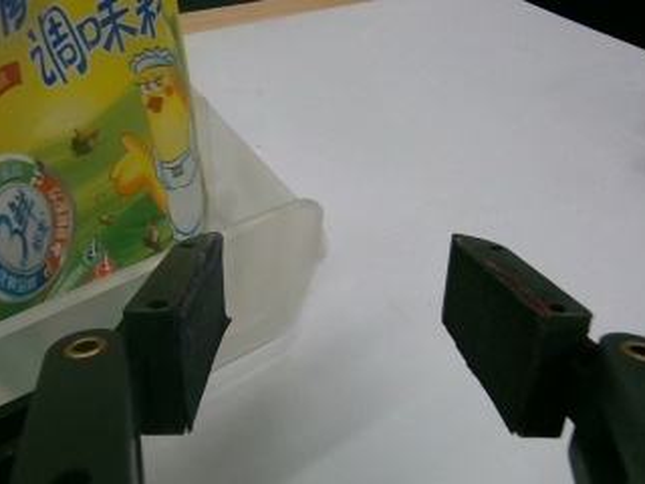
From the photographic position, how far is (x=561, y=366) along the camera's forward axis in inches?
2.99

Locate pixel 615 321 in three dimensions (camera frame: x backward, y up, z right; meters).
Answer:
(-0.322, -0.057, 0.208)

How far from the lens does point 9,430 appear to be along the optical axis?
0.063 m

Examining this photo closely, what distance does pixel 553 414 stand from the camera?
7.9 cm

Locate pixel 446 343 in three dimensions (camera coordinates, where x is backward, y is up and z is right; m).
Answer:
(-0.302, -0.069, 0.083)

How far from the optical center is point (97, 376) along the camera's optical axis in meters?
0.060

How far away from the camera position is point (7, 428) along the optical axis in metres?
0.063

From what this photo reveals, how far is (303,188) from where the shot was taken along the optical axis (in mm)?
395

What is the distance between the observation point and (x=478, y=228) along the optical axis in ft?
1.239

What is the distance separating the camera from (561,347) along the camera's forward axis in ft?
0.246

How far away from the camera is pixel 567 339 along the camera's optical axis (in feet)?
0.244

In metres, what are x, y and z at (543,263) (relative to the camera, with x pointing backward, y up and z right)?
(-0.357, -0.017, 0.174)
